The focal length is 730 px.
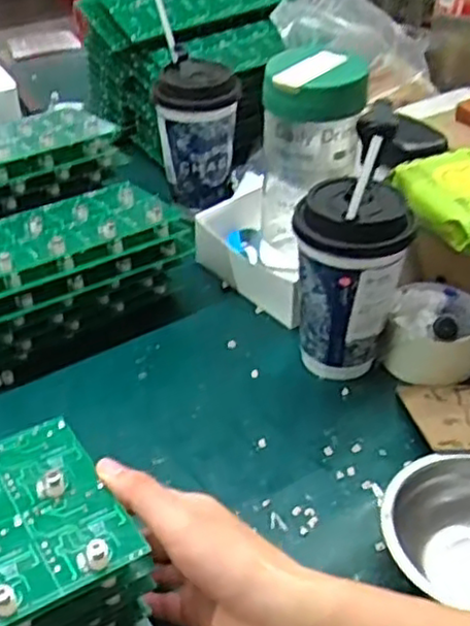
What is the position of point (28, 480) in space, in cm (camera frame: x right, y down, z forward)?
(-10.8, 8.7, 36.8)

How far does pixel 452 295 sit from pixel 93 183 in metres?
0.366

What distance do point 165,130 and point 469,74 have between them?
599 millimetres

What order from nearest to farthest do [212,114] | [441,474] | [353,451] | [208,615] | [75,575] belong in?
1. [75,575]
2. [208,615]
3. [441,474]
4. [353,451]
5. [212,114]

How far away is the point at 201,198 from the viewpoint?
2.709 feet

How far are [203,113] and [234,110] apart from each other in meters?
0.038

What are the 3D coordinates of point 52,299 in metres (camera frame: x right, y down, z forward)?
(-0.154, -0.011, 0.607)

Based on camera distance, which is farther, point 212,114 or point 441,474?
point 212,114

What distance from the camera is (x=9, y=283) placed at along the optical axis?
577 millimetres

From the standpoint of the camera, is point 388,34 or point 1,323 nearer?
point 1,323

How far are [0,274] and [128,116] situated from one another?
48.7cm

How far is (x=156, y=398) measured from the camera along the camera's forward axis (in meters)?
0.602

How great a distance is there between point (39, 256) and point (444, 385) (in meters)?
0.352

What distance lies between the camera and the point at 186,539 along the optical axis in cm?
33.9

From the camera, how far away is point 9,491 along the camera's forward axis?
0.362 meters

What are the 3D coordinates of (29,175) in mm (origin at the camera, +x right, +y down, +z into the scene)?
(-195, -129, 694)

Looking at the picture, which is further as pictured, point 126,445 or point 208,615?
point 126,445

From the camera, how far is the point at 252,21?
0.991 metres

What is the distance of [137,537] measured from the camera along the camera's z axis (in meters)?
0.341

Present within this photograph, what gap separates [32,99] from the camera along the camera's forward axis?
3.811 ft

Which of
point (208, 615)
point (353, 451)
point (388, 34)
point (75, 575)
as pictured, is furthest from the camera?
point (388, 34)

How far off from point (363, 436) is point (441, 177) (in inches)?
8.90

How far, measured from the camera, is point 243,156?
86.4 centimetres
